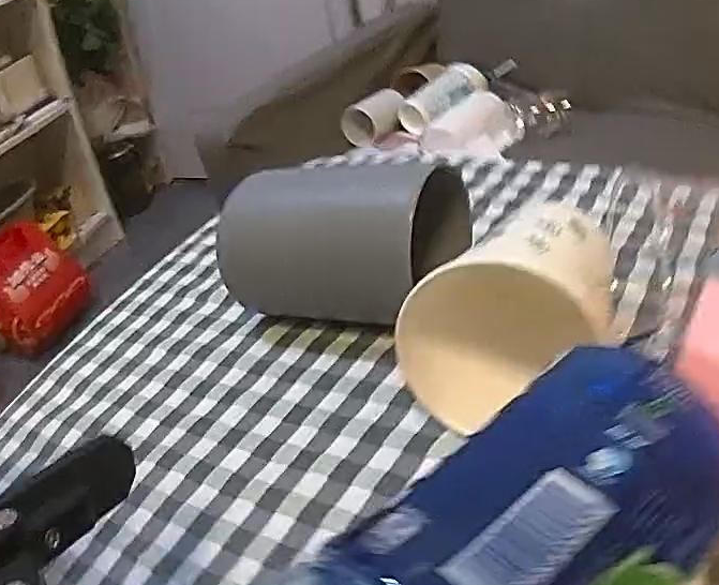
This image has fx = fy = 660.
Input: please estimate depth for pixel x=449, y=17
(in metres)
Output: approx. 1.159 m
Input: For pixel x=303, y=445 and pixel x=113, y=253, which is farther from the camera?
Output: pixel x=113, y=253
Input: How much is the distance from pixel x=113, y=253 to pixel x=237, y=338? (in metres)
Output: approx. 1.646 m
